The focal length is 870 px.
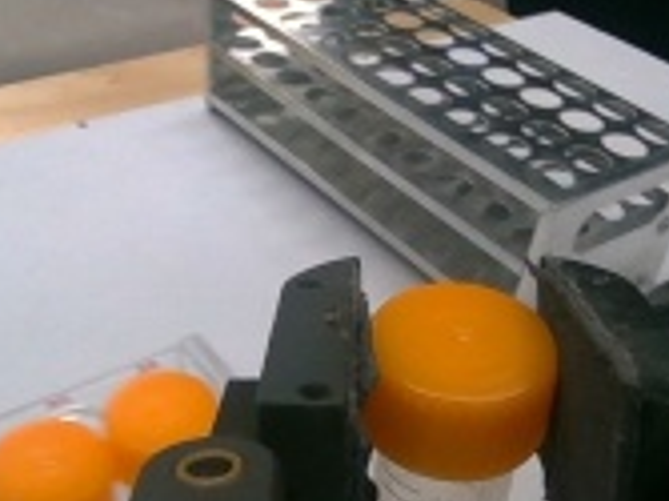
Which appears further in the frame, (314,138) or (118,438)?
(314,138)

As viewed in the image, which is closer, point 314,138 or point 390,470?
point 390,470

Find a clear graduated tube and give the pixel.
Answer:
(462, 382)

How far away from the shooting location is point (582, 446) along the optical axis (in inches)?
3.46

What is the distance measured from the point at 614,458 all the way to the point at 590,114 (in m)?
0.316

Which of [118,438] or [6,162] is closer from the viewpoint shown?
[118,438]

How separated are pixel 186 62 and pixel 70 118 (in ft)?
0.342

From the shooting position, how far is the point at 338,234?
0.415 metres

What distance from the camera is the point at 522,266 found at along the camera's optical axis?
0.333 metres

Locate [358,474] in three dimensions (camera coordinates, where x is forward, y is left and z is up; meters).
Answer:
(0.082, -0.002, -0.022)

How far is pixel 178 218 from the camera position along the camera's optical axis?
41.5 centimetres

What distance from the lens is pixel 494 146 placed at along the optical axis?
34.3 cm

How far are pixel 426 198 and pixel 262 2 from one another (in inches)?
5.84

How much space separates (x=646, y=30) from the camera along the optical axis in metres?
1.338

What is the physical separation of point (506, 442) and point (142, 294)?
289 millimetres

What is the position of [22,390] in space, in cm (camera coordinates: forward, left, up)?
(31.7, 11.4, -5.1)

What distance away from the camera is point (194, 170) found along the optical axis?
451 mm

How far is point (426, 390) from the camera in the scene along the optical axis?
0.095 meters
